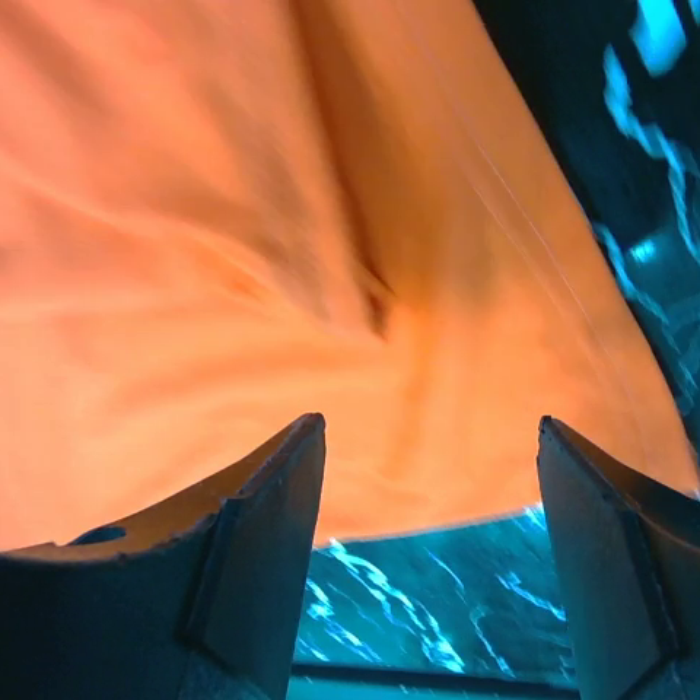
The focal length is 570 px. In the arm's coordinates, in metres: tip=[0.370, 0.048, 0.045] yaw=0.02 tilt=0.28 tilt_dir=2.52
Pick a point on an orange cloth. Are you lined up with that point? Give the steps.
Orange cloth: at (248, 215)
Where the gripper would land: (455, 343)
Offset right in the picture ≈ -0.059 m
Offset up in the picture ≈ 0.039 m
Picture right, in the arm's axes = (cos(yaw), sin(yaw)) = (cos(0.02), sin(0.02)) = (1.000, 0.020)
Picture up, in the arm's axes = (-sin(yaw), cos(yaw)) = (-0.020, 1.000)
Move = offset right × picture right + offset up × picture up = -0.059 × (1.000, 0.020) + 0.039 × (-0.020, 1.000) = (-0.060, 0.038) m
Goal = tip + move = (0.370, 0.048) + (-0.060, 0.038) = (0.310, 0.086) m
Length of the move = √((-0.060)² + 0.038²) = 0.071 m
Lined up (within 0.02 m)? 0.071 ≥ 0.02, so no
